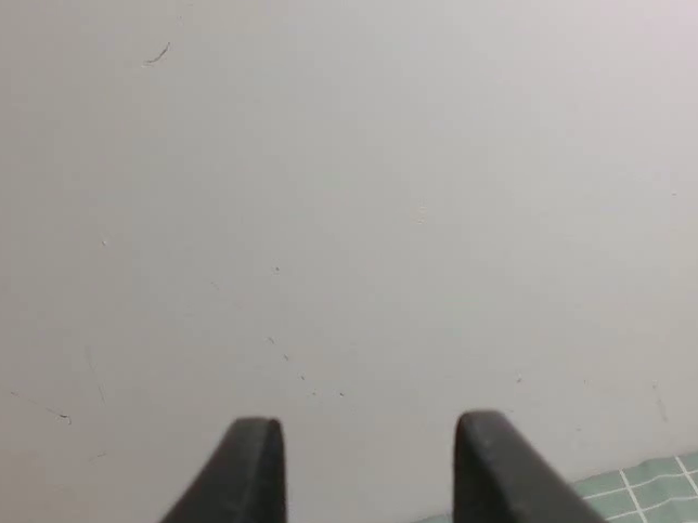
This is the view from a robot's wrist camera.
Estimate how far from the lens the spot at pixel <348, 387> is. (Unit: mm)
839 millimetres
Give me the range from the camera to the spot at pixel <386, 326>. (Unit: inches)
32.3 inches
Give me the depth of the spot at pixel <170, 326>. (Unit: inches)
32.6 inches
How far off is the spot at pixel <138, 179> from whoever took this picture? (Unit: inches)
31.1 inches
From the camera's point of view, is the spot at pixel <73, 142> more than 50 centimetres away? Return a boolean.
True
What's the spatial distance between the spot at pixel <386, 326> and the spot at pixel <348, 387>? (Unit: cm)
6.5 centimetres
